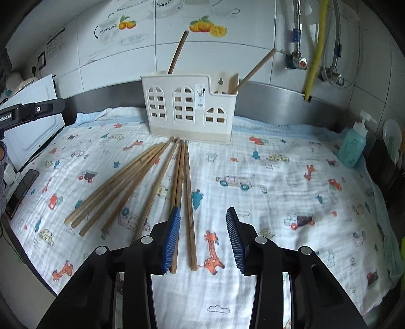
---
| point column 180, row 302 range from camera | 11.7 cm. |
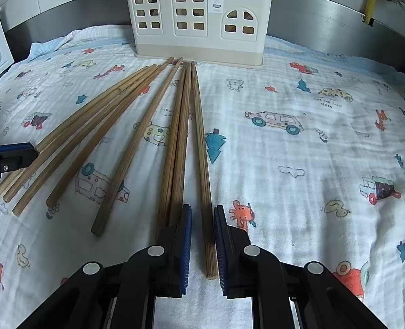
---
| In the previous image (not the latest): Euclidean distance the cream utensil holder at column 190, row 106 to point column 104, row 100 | 36.3 cm. |
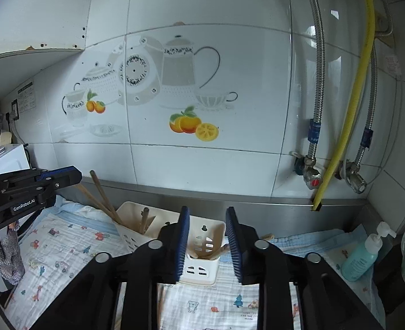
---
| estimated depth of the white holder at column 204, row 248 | 29.6 cm. |
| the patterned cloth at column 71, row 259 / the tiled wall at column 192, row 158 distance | 40.1 cm. |
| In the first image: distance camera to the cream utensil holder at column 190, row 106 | 27.8 cm. |
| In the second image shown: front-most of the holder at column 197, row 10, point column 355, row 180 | Point column 355, row 180. |
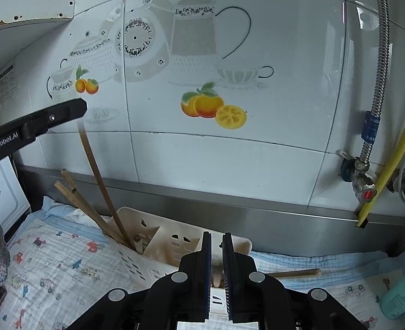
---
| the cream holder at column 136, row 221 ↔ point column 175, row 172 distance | 11.7 cm. |
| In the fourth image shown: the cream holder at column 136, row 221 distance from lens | 28.7 cm. |
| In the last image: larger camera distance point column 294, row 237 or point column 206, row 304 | Point column 294, row 237. |
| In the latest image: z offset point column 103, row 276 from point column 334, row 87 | 8.6 cm. |
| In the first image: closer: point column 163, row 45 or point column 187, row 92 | Point column 187, row 92. |
